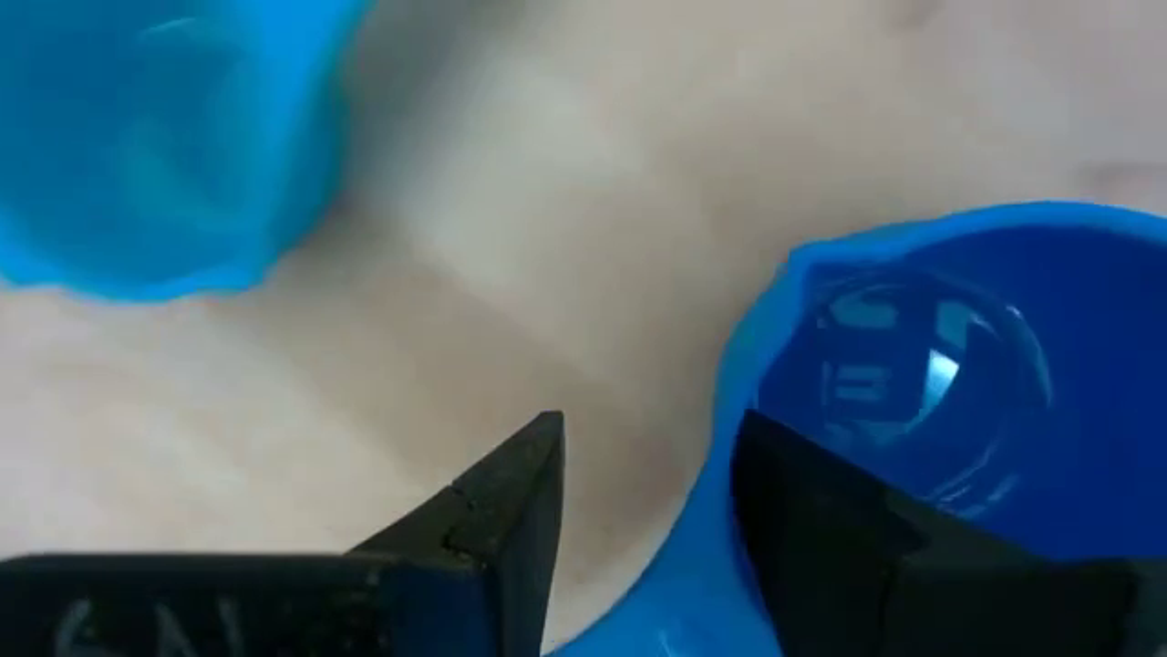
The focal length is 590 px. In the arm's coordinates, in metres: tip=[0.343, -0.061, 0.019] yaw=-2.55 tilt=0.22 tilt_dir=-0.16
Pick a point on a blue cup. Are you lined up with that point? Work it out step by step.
Blue cup: pixel (930, 382)
Spot straight below the gripper: (651, 395)
Offset right in the picture ≈ 0.055 m
Offset up in the picture ≈ 0.008 m
Picture right, in the arm's axes = (cos(yaw), sin(yaw)) = (cos(-2.55), sin(-2.55)) = (-0.830, -0.558)
Picture up, in the arm's axes = (-sin(yaw), cos(yaw)) = (0.558, -0.830)
Move = offset right × picture right + offset up × picture up = 0.055 × (-0.830, -0.558) + 0.008 × (0.558, -0.830) = (-0.041, -0.037) m
Goal = tip + move = (0.343, -0.061) + (-0.041, -0.037) = (0.302, -0.098) m
Length of the move = √((-0.041)² + (-0.037)²) = 0.055 m
Lined up (within 0.02 m)? 0.055 ≥ 0.02, so no
